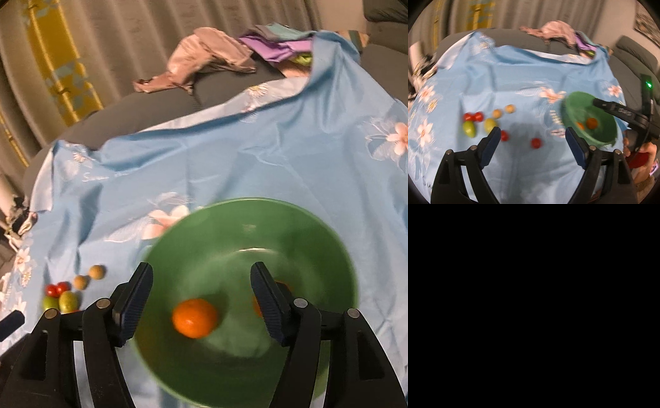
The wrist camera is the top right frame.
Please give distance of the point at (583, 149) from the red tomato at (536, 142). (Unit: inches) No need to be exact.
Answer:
6 in.
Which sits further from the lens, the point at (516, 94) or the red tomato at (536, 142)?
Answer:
The point at (516, 94).
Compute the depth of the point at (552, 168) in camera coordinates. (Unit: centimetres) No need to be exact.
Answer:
18 cm.
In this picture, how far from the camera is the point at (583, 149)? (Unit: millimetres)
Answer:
68 mm.
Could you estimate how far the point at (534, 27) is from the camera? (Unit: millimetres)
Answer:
791 mm.
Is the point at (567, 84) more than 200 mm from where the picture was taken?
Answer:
Yes.
